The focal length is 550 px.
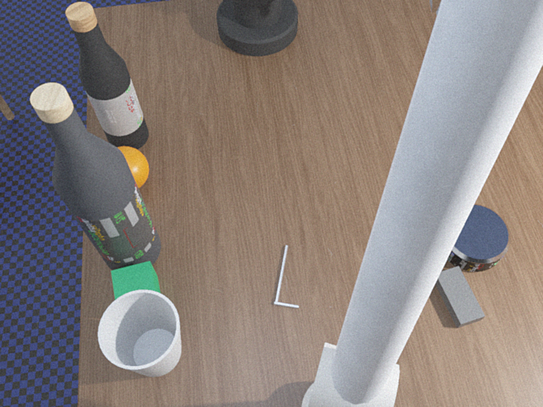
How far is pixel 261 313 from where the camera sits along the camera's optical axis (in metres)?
0.674

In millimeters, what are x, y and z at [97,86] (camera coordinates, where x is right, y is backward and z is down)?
(-215, -674, -144)

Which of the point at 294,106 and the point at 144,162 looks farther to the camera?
the point at 294,106

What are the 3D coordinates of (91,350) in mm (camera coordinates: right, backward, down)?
(-215, -653, 176)

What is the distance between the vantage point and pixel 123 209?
578mm

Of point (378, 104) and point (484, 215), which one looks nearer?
point (484, 215)

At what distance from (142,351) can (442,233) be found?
0.465 metres

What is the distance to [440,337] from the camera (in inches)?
25.84

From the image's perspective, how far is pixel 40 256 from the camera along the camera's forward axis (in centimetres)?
167.5

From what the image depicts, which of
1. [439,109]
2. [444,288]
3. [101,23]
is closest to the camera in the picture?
[439,109]

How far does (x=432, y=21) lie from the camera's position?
0.922m

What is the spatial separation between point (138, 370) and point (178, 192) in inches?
10.75

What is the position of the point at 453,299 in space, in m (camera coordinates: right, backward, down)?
(0.220, -0.662, 0.116)

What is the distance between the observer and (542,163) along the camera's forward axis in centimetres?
77.8

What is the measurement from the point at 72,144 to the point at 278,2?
0.480 meters

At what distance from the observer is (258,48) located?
0.866 m

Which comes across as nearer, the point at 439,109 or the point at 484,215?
the point at 439,109

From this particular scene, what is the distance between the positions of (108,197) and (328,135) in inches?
14.68

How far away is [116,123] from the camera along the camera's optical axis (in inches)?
29.02

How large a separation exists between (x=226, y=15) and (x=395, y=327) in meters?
0.671

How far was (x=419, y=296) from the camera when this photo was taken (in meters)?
0.330

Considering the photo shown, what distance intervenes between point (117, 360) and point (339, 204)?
1.150 ft

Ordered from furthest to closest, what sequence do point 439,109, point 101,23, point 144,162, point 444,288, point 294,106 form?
point 101,23
point 294,106
point 144,162
point 444,288
point 439,109
